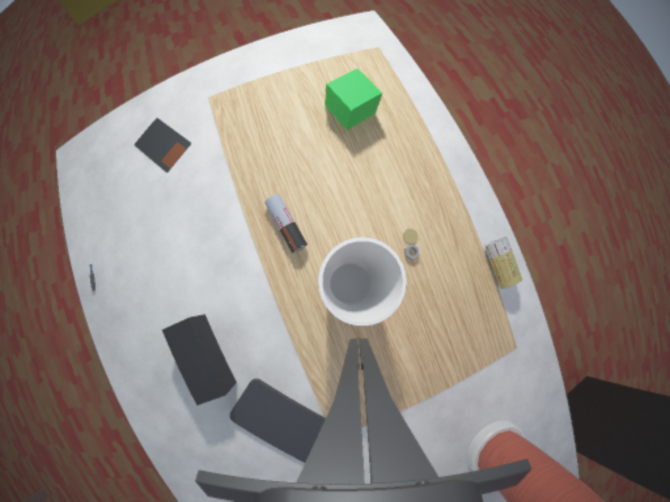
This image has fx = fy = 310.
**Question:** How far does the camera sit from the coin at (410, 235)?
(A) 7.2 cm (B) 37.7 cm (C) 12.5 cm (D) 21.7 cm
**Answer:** B

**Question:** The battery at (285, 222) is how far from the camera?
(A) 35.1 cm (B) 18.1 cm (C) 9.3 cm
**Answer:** A

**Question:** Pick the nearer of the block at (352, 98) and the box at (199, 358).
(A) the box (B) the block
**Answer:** A

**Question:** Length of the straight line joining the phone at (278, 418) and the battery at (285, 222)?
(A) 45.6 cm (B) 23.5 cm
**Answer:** B

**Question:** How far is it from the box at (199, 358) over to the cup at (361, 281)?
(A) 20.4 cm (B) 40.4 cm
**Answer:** A

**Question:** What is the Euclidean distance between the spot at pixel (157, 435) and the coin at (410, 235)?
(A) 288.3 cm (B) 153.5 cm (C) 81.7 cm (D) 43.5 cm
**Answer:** D

